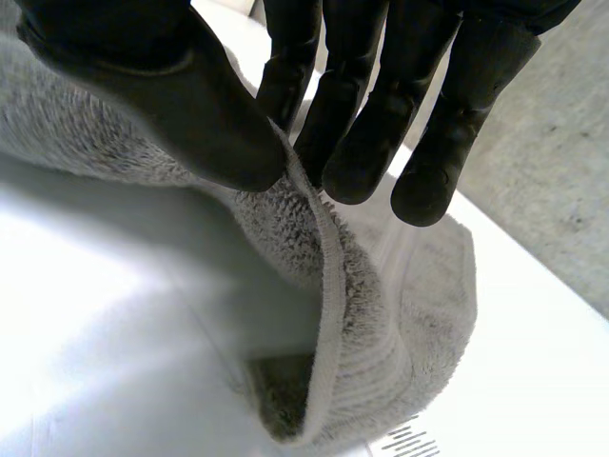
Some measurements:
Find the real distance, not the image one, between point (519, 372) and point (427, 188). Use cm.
Roughly 26.8 cm.

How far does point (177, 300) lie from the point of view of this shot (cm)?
Looks like 18.5 cm.

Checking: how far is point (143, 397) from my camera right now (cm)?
Estimated at 14.9 cm.

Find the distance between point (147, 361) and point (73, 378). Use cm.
approx 2.7 cm

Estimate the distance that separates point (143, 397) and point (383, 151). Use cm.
Close to 13.1 cm.

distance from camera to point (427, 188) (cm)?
That's 11.1 cm.

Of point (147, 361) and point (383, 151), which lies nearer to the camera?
I'd say point (383, 151).

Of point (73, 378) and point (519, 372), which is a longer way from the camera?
I'd go with point (519, 372).

